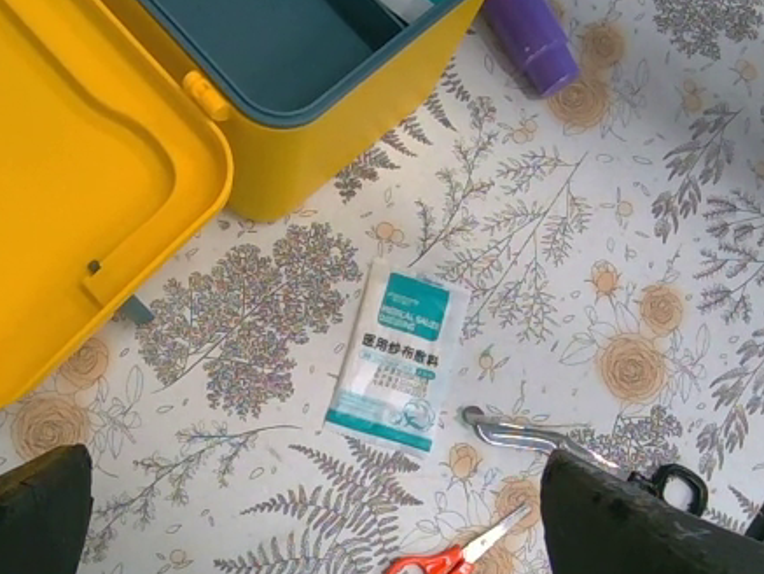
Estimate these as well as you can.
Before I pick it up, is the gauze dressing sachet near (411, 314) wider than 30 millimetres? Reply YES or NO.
YES
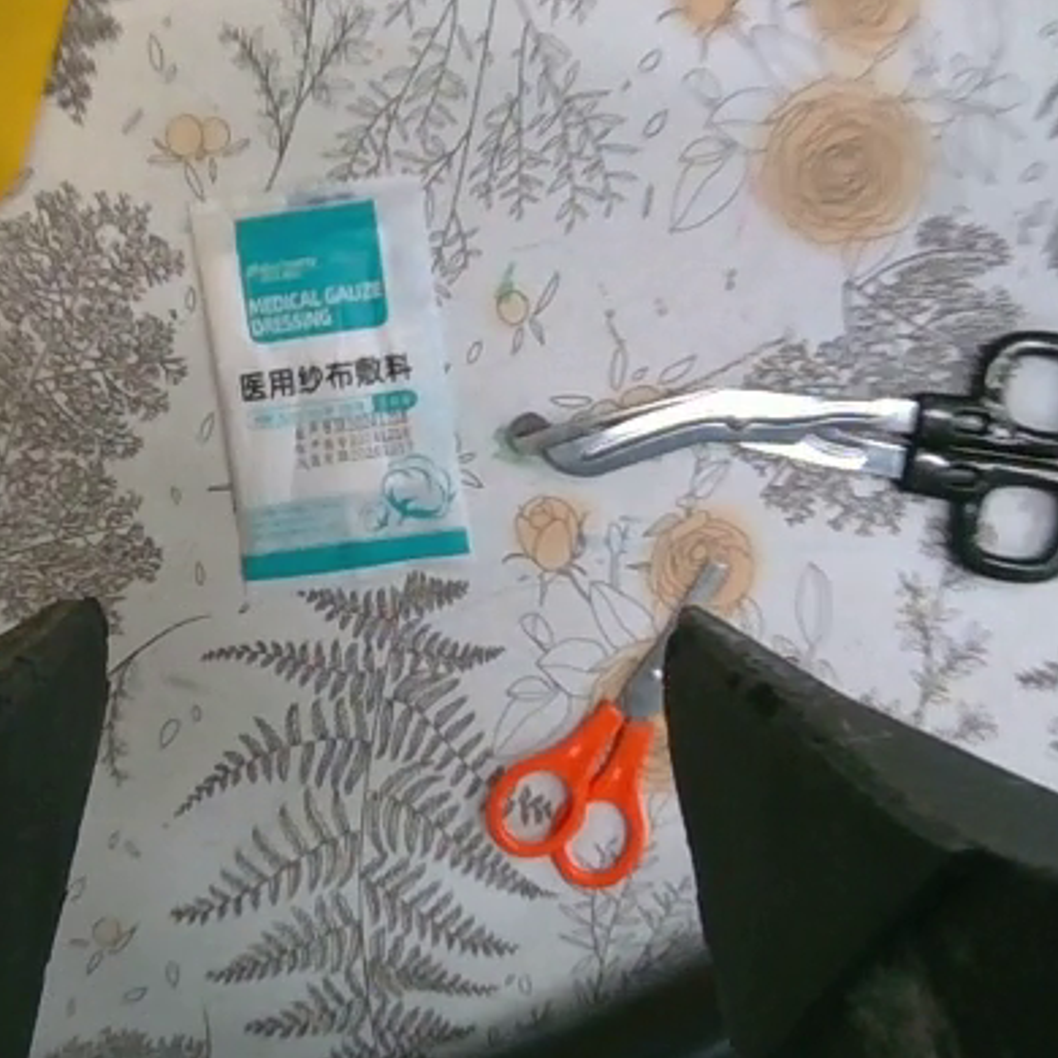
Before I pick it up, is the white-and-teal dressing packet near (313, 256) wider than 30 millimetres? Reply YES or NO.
YES
